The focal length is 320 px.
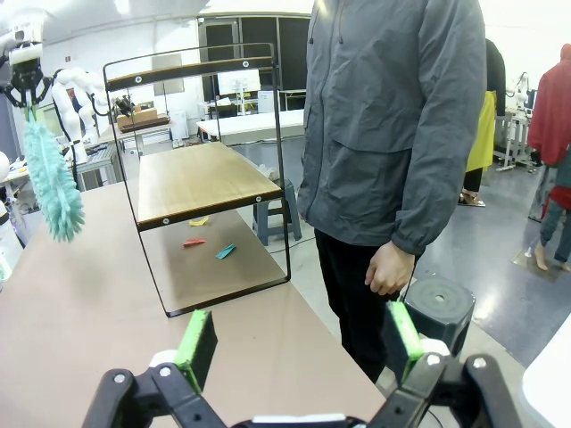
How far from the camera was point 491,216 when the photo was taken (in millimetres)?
2415

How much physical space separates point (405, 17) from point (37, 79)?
2.503ft

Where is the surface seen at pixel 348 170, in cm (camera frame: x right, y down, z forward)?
(12.2, -10.2, 62.1)

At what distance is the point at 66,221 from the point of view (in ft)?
1.455

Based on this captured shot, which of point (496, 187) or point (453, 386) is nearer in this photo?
point (453, 386)

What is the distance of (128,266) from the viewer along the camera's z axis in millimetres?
581

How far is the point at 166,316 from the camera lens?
0.455 m

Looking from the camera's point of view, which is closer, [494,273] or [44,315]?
[44,315]

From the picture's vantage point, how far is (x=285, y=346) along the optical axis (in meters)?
0.399

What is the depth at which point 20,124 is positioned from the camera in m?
3.635

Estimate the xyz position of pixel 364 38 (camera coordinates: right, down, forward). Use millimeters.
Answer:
(141, -332, 504)

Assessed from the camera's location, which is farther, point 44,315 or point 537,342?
point 537,342

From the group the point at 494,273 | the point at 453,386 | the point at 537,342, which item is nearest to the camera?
the point at 453,386

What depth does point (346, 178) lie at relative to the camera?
634 millimetres

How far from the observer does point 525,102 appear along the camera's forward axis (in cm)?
329.8

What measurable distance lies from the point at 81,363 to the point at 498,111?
3.097 m

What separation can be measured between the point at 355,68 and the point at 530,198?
10.720 ft

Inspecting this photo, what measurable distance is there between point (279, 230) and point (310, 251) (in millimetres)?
310

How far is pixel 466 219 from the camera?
2.397 m

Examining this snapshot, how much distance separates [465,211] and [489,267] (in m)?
0.859

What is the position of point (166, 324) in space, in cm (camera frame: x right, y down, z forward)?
(-17.9, 15.1, 43.9)

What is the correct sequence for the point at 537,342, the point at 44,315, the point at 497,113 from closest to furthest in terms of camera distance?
the point at 44,315
the point at 537,342
the point at 497,113

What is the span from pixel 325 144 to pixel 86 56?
19.416 feet
